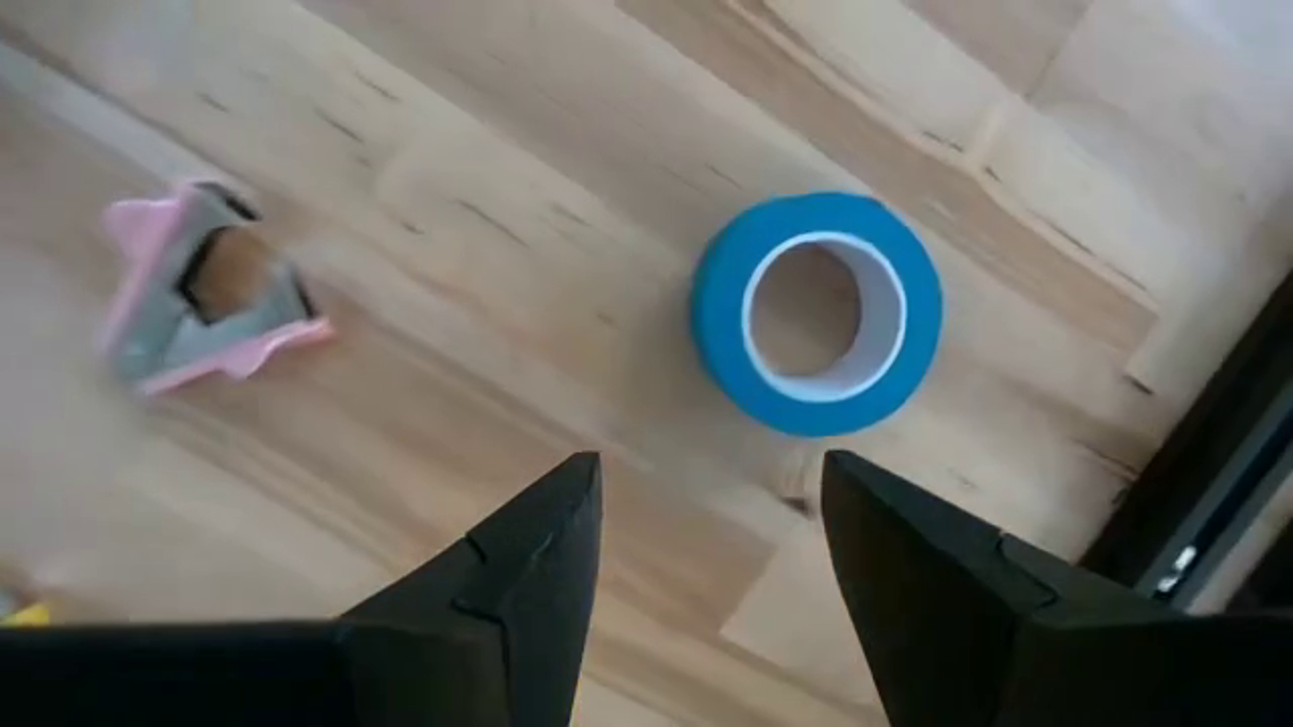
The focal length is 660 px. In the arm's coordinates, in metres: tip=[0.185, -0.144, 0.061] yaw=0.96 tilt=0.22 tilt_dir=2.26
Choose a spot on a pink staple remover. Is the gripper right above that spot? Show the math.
Pink staple remover: pixel (164, 344)
Where the gripper would land: (681, 391)
Offset right in the image ≈ -0.136 m
Offset up in the image ≈ 0.015 m
Image right, in the arm's axes = (cos(yaw), sin(yaw)) = (cos(0.96), sin(0.96)) = (0.574, 0.819)
Image up, in the arm's axes = (-sin(yaw), cos(yaw)) = (-0.819, 0.574)
Move = offset right × image right + offset up × image up = -0.136 × (0.574, 0.819) + 0.015 × (-0.819, 0.574) = (-0.090, -0.103) m
New position = tip + move = (0.185, -0.144) + (-0.090, -0.103) = (0.095, -0.247) m
Distance to move = √((-0.090)² + (-0.103)²) = 0.137 m
Lined up (within 0.02 m)? 0.137 ≥ 0.02, so no
